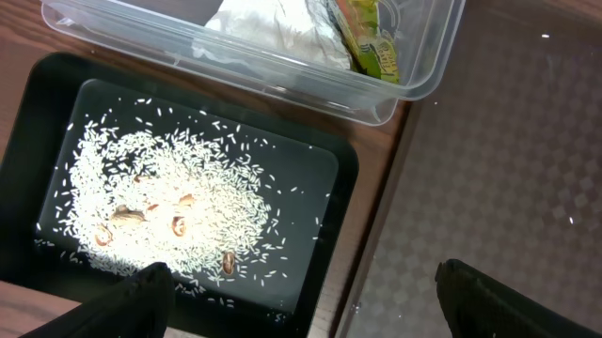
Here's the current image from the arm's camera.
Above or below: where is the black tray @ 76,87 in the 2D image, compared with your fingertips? The black tray @ 76,87 appears above the fingertips in the 2D image.
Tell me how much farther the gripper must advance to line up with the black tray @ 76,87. That'd be 8.2 inches.
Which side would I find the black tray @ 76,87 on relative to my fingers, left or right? It's left for the black tray @ 76,87.
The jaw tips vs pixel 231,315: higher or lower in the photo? The jaw tips are higher in the photo.
